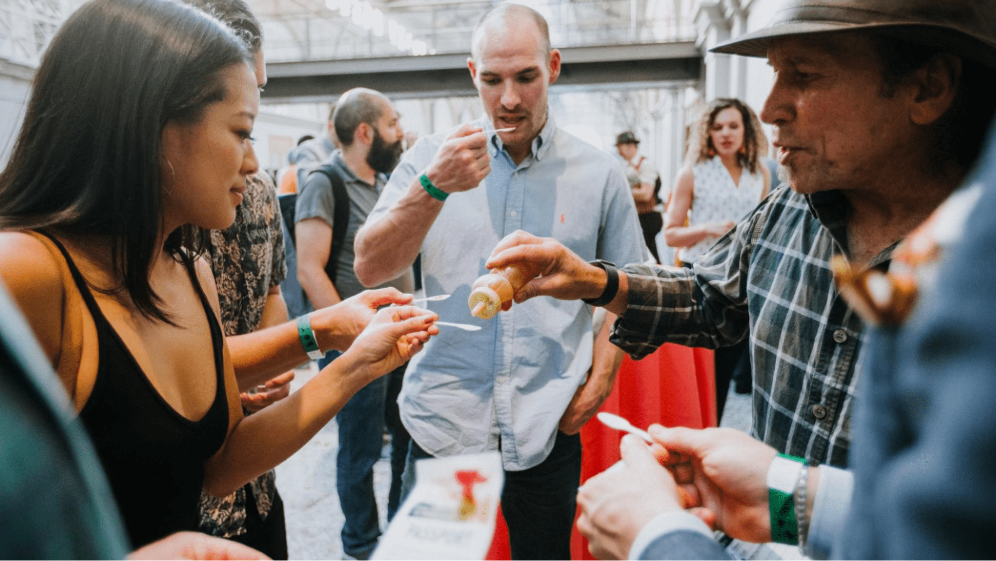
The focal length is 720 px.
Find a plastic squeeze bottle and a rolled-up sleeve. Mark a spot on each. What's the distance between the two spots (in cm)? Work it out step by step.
Plastic squeeze bottle: pixel (499, 288), depth ≈ 111.4 cm
Rolled-up sleeve: pixel (690, 297), depth ≈ 124.5 cm
Offset in the image plane ≈ 33.0 cm
Depth offset = 124.5 − 111.4 = 13.1 cm
Straight-line distance = √(offset in the image plane² + depth offset²) = √(33.0² + 13.1²) = 35.5 cm
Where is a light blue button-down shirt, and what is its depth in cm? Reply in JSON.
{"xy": [529, 335], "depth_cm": 145.1}
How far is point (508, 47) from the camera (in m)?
1.44
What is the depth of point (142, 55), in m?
0.89
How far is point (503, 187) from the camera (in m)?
1.49
